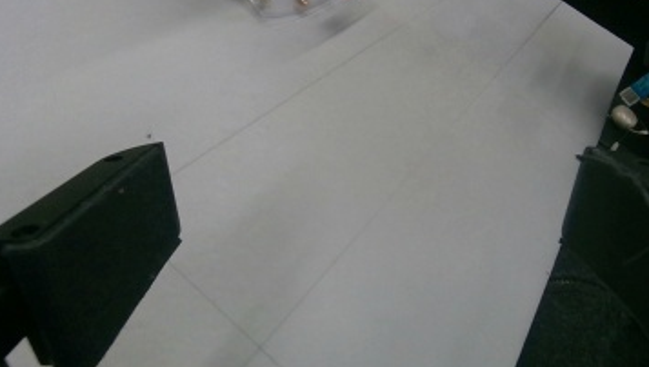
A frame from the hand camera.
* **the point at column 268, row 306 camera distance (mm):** 183
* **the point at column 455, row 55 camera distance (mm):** 352
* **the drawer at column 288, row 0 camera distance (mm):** 320
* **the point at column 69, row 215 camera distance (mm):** 63
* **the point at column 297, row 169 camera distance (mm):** 232
